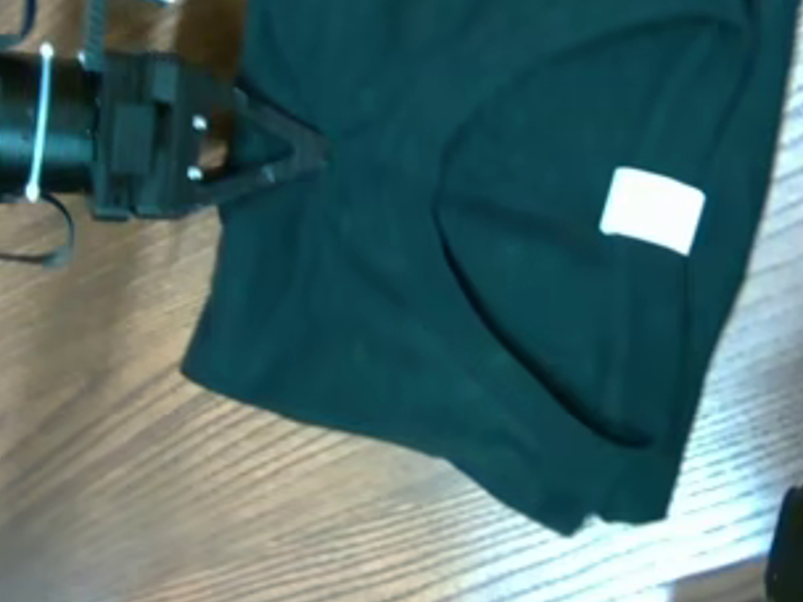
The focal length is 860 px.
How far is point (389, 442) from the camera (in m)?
0.403
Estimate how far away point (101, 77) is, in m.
0.333
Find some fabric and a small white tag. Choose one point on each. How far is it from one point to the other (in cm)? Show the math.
Fabric: pixel (519, 43), depth ≈ 35.3 cm
Small white tag: pixel (653, 209), depth ≈ 34.7 cm
Gap across the image ≈ 8.7 cm
Depth gap = 35.3 − 34.7 = 0.6 cm
Distance = √(gap across the image² + depth gap²) = √(8.7² + 0.6²) = 8.7 cm
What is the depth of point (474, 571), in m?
0.400
